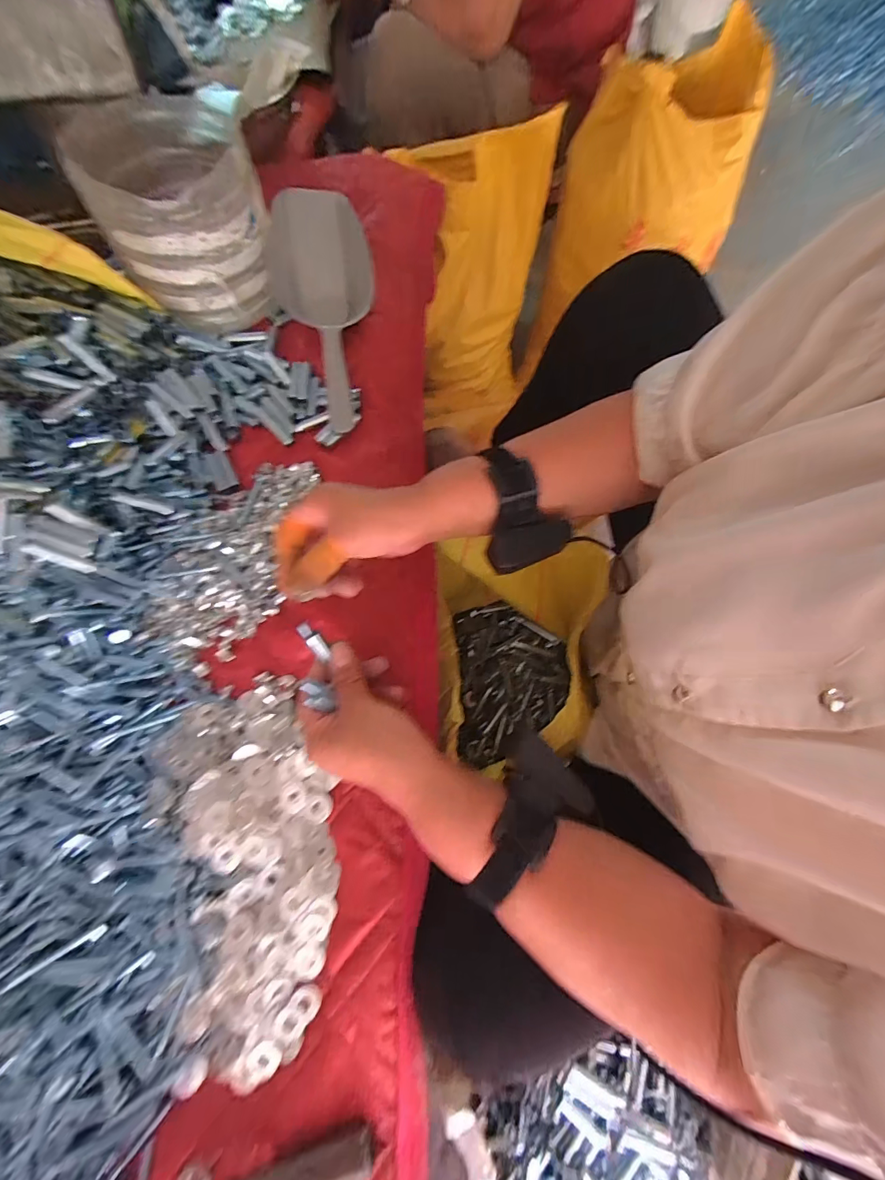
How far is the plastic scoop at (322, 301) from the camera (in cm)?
48.3
